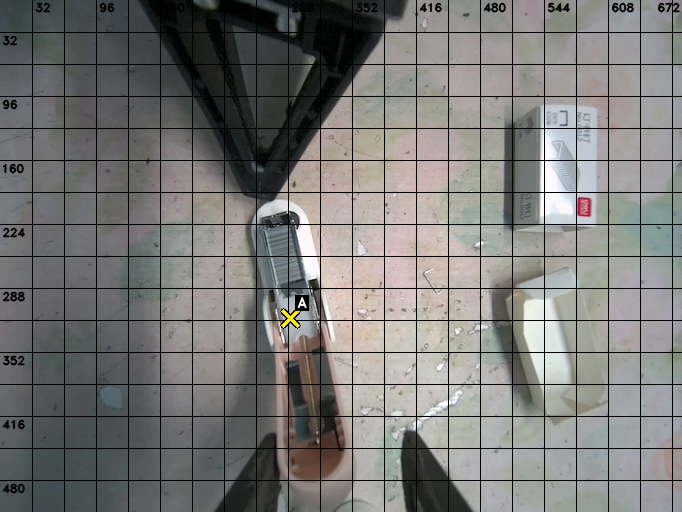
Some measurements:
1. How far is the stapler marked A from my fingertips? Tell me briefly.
Estimated at 5.0cm.
